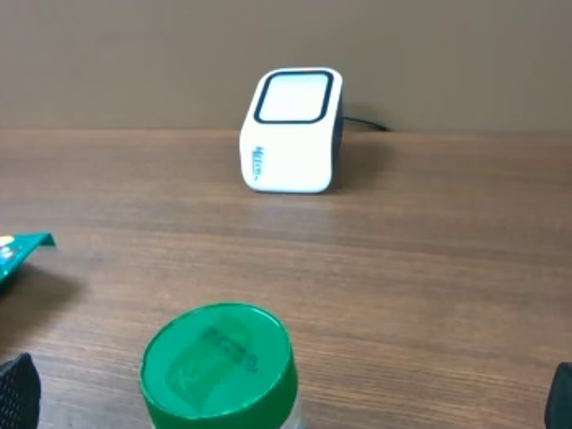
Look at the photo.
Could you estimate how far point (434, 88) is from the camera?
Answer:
I'd say 586mm.
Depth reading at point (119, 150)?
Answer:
668mm or so.
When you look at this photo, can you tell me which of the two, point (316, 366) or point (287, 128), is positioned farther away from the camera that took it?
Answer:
Probably point (287, 128).
